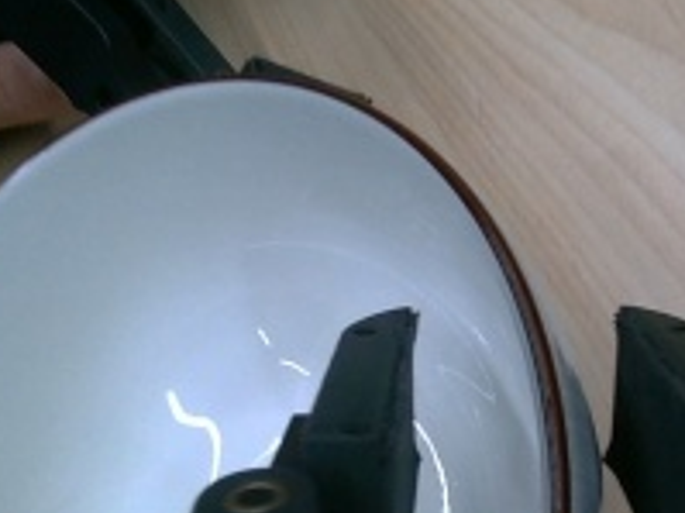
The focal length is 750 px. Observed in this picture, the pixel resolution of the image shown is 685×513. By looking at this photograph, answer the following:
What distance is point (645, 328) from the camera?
0.10 meters

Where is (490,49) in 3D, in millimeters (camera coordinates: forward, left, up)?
(259, -52, 71)

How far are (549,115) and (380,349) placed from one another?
17.4cm

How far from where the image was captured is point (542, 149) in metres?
0.24

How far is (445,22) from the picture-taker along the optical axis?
0.877 feet

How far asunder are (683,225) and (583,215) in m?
0.03

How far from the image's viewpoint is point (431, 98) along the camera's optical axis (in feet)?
0.84

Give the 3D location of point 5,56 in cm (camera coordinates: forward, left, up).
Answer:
(24.5, 9.9, 5.9)

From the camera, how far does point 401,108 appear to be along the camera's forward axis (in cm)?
25.8

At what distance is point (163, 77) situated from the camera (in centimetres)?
21.7

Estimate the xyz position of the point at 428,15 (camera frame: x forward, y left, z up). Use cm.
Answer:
(27.0, -3.1, 8.5)

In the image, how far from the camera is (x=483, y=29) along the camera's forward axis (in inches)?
10.34

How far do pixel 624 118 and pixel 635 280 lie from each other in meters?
0.06

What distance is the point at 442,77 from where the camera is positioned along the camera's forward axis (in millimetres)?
259

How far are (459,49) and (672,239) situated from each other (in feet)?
0.32

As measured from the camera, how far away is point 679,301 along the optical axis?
212 millimetres
